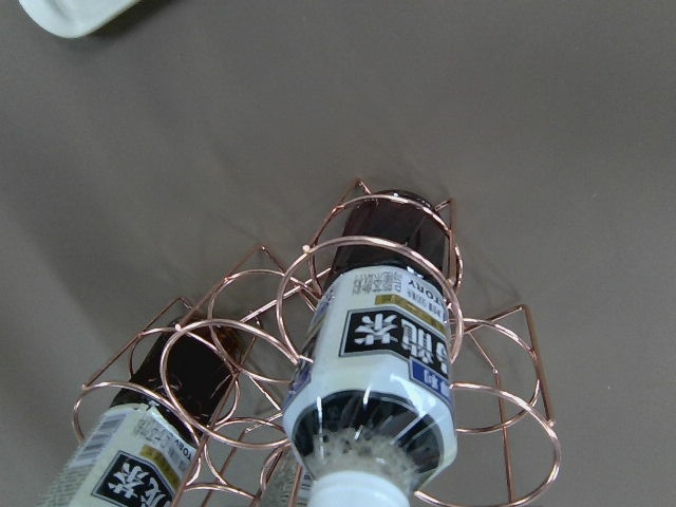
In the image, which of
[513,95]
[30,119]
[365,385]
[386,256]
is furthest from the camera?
[30,119]

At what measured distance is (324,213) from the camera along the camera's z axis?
1.080 ft

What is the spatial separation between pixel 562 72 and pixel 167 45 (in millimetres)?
232

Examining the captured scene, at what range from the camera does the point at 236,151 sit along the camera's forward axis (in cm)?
32.4

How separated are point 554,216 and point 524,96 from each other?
0.074 metres

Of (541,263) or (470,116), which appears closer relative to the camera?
(470,116)

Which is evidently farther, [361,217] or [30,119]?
[30,119]

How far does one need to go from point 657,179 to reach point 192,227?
299 millimetres

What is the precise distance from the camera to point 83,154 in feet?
1.151

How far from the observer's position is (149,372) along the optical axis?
0.317 meters

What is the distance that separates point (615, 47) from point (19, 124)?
0.387 meters

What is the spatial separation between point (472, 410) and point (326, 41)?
0.925 ft

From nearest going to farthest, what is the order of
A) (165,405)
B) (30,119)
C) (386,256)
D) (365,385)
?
(365,385) → (386,256) → (165,405) → (30,119)

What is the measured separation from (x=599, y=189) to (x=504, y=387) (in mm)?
158

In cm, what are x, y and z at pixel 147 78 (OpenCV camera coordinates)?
(-12.4, -11.2, 31.5)

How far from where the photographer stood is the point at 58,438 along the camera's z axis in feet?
1.668

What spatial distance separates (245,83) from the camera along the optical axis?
30.2 centimetres

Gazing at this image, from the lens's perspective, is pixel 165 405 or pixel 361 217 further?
pixel 165 405

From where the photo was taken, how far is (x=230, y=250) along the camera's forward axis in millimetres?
359

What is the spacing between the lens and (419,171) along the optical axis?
0.302 metres

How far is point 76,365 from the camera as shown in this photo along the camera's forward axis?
0.452 meters

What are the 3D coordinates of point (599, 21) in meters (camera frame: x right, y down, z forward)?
(0.132, -0.117, 0.248)

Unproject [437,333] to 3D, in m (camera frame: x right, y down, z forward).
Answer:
(0.037, 0.031, 0.186)
